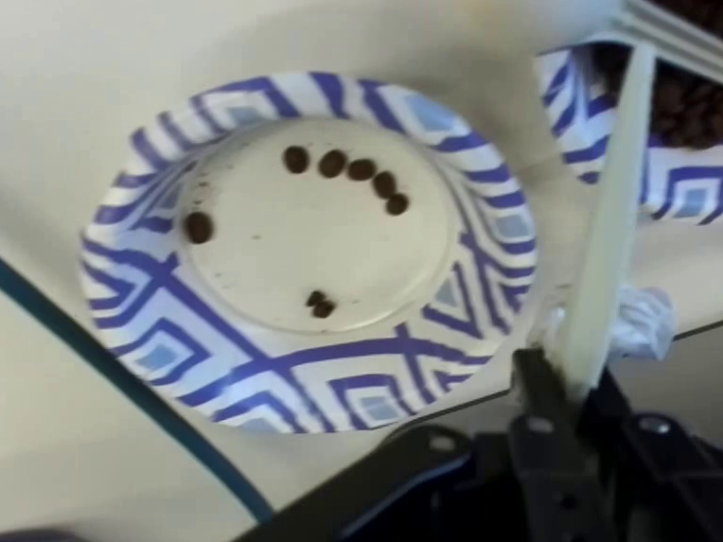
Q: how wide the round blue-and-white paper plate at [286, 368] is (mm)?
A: 144 mm
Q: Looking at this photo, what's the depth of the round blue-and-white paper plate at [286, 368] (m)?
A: 0.285 m
